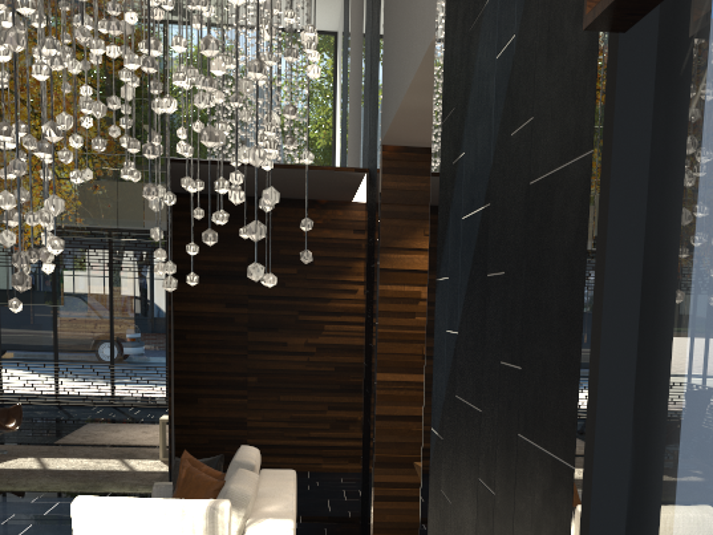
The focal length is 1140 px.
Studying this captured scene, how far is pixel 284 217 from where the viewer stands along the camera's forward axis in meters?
12.2

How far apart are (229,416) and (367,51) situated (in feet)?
14.5

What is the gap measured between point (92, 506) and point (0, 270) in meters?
3.52

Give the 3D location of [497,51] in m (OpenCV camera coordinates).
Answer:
(0.37, -0.55, 3.16)

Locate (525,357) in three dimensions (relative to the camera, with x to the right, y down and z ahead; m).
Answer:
(0.38, 0.20, 2.56)

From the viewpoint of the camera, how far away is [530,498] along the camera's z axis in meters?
2.41

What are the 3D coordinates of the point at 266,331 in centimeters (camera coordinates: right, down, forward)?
(-93, 67, 1211)

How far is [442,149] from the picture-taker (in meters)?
4.32

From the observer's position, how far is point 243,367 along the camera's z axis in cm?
1209

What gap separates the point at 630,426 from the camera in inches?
65.9

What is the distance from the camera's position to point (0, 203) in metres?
3.06

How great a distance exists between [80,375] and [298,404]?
11.1 feet

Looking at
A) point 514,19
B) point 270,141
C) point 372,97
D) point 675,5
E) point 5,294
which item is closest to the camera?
point 675,5

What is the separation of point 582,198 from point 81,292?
747 centimetres

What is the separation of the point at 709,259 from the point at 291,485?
559 cm

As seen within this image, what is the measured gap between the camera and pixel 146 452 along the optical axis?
29.9ft

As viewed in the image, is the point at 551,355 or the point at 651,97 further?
the point at 551,355

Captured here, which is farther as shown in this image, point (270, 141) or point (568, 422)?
point (270, 141)

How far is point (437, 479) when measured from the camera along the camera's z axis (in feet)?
13.4

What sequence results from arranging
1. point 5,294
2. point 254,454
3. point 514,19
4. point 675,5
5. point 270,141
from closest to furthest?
point 675,5 → point 514,19 → point 270,141 → point 254,454 → point 5,294

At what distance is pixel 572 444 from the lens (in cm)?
206

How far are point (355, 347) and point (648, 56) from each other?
1051 cm

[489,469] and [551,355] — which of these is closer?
[551,355]
